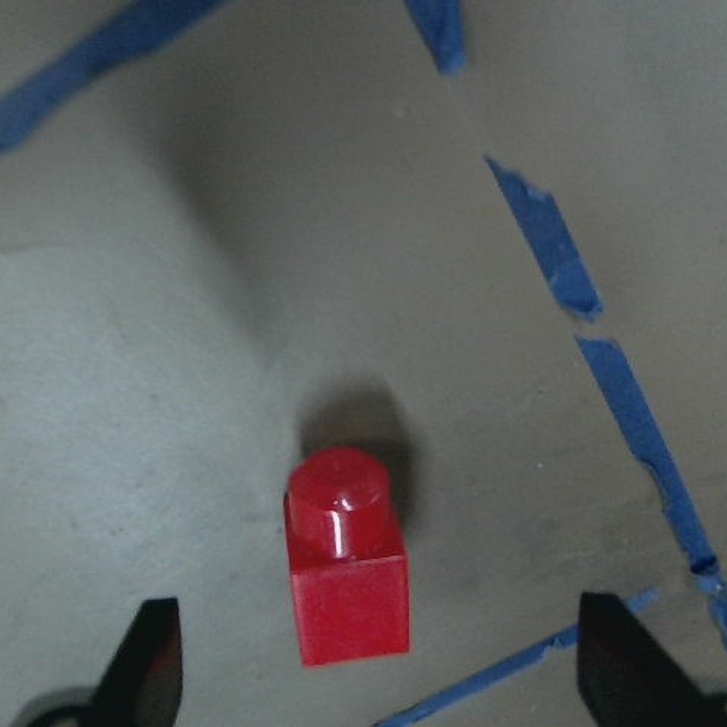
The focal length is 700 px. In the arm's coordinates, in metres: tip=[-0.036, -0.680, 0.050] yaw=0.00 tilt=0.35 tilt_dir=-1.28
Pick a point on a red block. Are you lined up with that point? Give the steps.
Red block: pixel (347, 580)
Where the gripper would land: (360, 548)
Offset right in the picture ≈ -0.003 m
Offset up in the picture ≈ -0.009 m
Picture right, in the arm's axes = (cos(yaw), sin(yaw)) = (cos(0.00), sin(0.00)) = (1.000, 0.000)
Picture up, in the arm's axes = (-sin(yaw), cos(yaw)) = (0.000, 1.000)
Move = offset right × picture right + offset up × picture up = -0.003 × (1.000, 0.000) + (-0.009) × (0.000, 1.000) = (-0.003, -0.009) m
Goal = tip + move = (-0.036, -0.680) + (-0.003, -0.009) = (-0.039, -0.689) m
Distance to move = √((-0.003)² + (-0.009)²) = 0.009 m
Lined up (within 0.02 m)? 0.009 < 0.02, so yes
